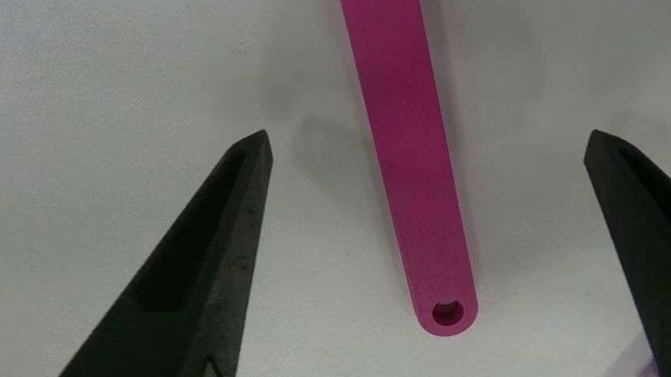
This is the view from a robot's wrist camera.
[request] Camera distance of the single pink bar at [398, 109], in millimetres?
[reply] About 127 millimetres.
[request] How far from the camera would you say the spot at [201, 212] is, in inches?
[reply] About 3.8 inches.
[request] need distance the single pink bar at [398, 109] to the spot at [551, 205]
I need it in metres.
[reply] About 0.053 metres.
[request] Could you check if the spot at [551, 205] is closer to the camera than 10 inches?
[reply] Yes.
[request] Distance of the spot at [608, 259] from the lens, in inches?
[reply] About 5.7 inches.
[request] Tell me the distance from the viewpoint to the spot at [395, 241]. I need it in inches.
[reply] About 5.7 inches.
